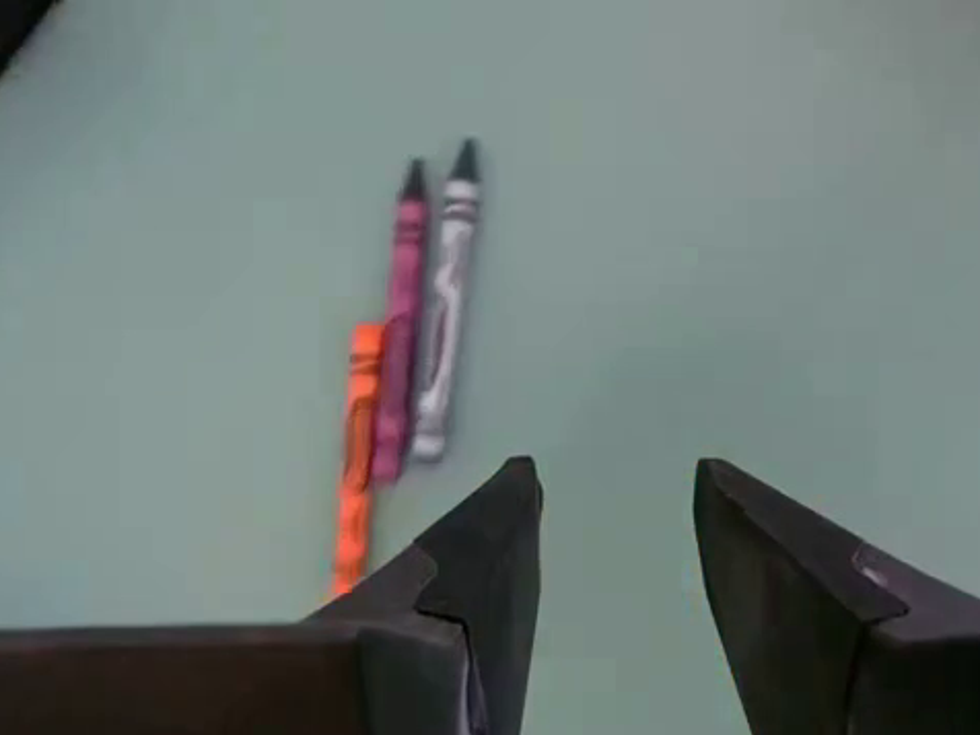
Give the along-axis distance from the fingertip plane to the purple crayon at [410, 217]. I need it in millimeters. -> 97 mm
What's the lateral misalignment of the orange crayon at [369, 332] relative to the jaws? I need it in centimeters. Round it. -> left by 6 cm
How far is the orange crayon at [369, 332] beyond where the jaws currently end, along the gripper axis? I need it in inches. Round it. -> 3 in
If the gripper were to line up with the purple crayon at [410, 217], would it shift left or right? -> left
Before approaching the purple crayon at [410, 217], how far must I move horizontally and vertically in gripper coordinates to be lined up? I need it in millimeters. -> left by 51 mm, up by 34 mm
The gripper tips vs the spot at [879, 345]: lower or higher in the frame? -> lower
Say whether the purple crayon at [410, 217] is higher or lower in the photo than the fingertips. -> higher
